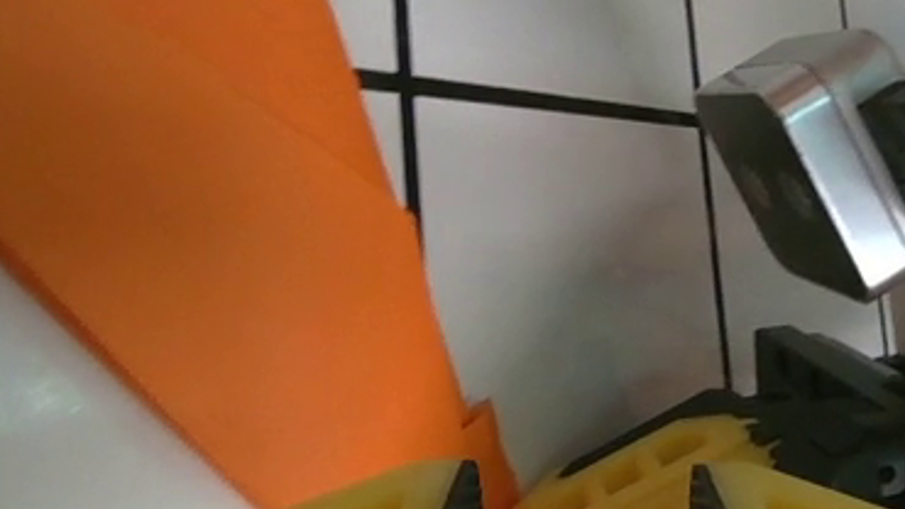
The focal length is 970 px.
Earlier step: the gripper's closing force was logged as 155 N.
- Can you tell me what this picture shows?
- It is a tilted close-up of a smooth orange sheet-like object and a shiny metal piece near a white tiled surface with dark lines, with yellow and black gripper parts along the bottom.
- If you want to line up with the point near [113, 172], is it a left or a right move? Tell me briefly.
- Measured against the claw, the point near [113, 172] lies left.
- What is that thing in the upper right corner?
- It is a shiny, silver-coloured metal object with a blocky, angled shape.
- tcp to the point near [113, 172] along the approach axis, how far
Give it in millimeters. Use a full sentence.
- The axial distance from the jaws to the point near [113, 172] is 49 mm.
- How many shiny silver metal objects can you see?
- Just one.
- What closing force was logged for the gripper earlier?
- 155 N.
